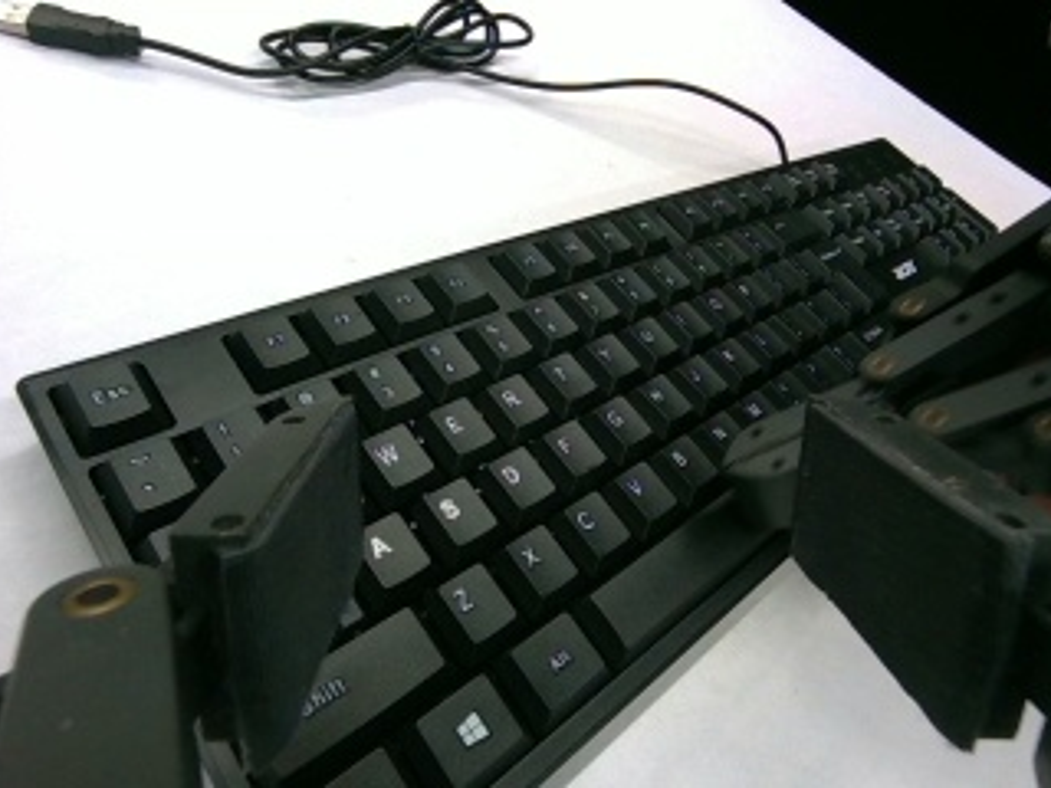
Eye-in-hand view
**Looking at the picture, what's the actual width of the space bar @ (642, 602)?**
Approx. 16 millimeters.

